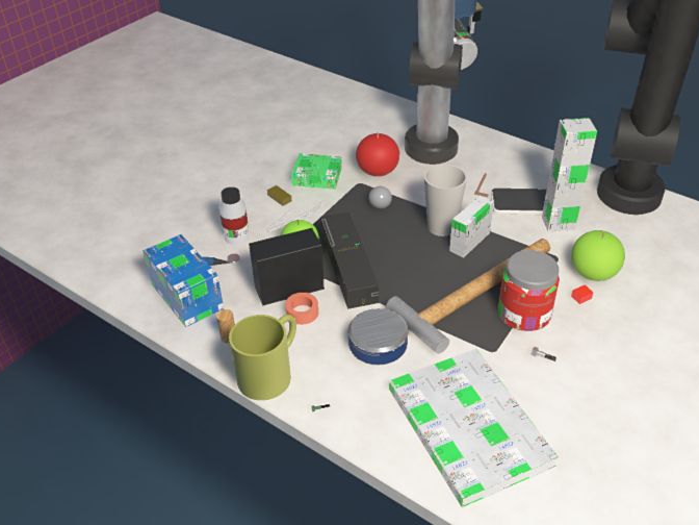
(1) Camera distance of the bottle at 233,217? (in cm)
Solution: 125.8
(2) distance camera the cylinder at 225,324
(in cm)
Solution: 110.6
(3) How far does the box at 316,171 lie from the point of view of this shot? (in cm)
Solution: 140.2
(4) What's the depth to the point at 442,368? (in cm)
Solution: 106.2
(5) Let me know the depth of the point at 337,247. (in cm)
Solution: 122.4
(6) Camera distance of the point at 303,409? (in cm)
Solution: 104.0
